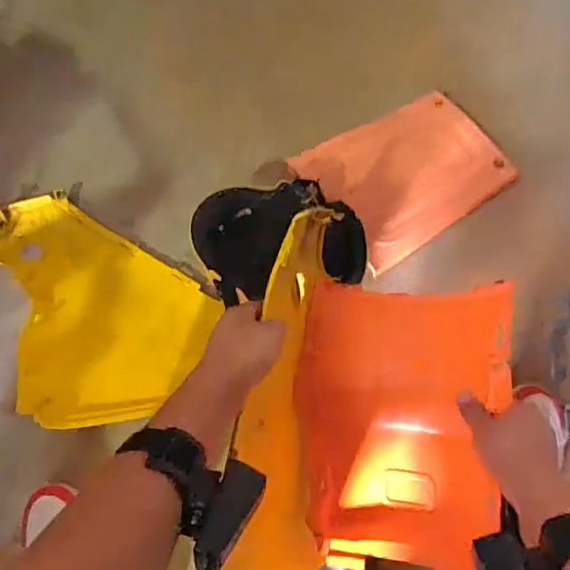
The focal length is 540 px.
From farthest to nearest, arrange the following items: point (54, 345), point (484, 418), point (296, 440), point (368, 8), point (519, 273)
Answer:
point (368, 8) → point (519, 273) → point (54, 345) → point (296, 440) → point (484, 418)

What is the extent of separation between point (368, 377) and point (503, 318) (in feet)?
0.546

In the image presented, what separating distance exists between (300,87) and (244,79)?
0.146 m

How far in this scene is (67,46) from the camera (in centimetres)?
117.2

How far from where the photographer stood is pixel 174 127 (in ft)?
3.650

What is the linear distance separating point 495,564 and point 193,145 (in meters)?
0.906

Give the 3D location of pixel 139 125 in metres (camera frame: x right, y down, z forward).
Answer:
(-0.297, -0.326, 1.111)

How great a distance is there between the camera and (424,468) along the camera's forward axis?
2.067 ft

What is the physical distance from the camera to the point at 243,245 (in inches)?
33.12

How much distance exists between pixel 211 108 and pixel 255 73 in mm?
176

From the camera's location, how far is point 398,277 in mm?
889

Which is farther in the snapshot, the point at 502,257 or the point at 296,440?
the point at 502,257

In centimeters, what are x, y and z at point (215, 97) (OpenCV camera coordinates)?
(-15.4, -41.7, 120.4)

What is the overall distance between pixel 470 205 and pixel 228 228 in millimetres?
425

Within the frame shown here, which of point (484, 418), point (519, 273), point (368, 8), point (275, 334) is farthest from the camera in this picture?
point (368, 8)

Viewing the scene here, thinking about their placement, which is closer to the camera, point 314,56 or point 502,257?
point 502,257

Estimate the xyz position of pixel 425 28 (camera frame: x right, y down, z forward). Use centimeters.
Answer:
(34.4, -62.8, 132.7)

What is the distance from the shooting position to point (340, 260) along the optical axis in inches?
31.00

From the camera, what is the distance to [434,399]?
2.047ft

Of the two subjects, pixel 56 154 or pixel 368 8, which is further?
pixel 368 8

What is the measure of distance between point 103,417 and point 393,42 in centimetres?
110.4

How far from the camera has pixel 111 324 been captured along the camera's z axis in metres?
0.854

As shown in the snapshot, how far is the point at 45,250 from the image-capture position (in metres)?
0.913
